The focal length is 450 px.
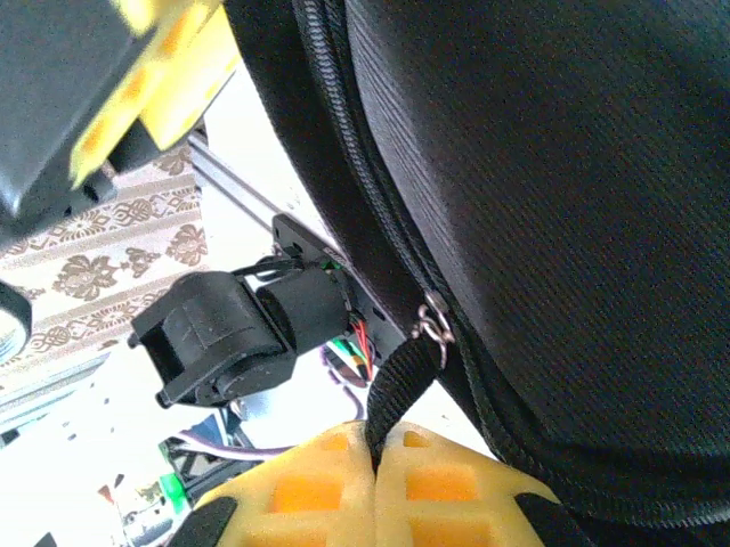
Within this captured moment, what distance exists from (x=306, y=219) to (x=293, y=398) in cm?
27.7

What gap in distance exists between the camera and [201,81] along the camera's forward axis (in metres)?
0.127

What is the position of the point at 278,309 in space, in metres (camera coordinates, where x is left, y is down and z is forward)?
(0.065, 0.026, 0.324)

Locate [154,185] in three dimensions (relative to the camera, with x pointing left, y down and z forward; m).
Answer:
(0.266, -0.110, 0.552)

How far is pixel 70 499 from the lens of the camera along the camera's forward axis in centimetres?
27.6

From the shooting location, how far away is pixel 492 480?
0.066 meters

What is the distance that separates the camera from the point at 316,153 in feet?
0.380

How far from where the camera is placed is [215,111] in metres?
0.457

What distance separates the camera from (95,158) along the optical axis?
83mm

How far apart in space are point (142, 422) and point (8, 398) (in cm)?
43.3

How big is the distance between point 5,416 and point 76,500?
394mm

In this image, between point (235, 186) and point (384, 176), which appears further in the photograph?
point (235, 186)

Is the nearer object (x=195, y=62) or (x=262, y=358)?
(x=195, y=62)

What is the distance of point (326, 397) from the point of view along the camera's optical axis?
18.95 inches

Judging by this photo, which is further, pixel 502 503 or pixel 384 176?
pixel 384 176

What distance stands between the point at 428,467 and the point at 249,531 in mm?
29

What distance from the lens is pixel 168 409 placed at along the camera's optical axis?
0.276 metres
